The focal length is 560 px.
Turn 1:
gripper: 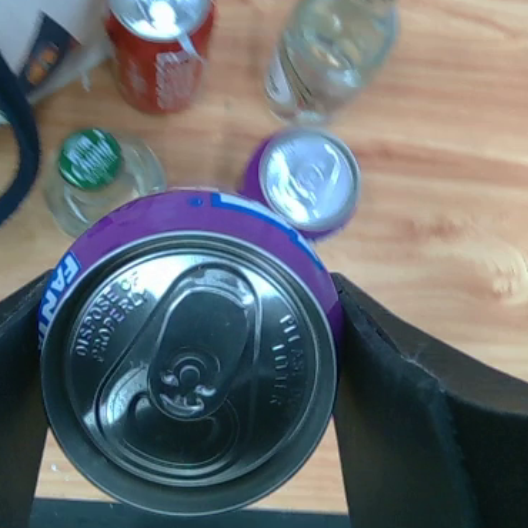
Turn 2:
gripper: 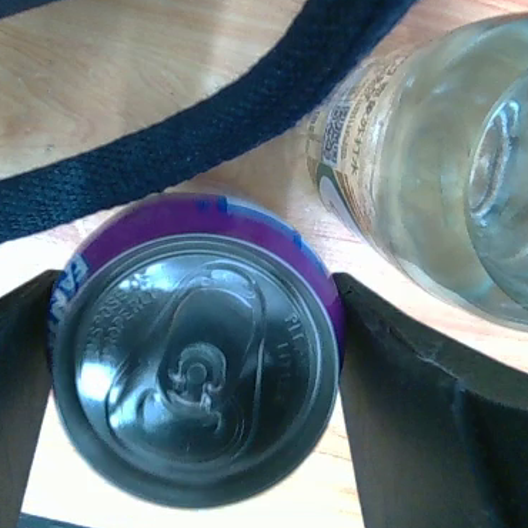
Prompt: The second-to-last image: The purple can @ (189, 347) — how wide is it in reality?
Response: 5.7 cm

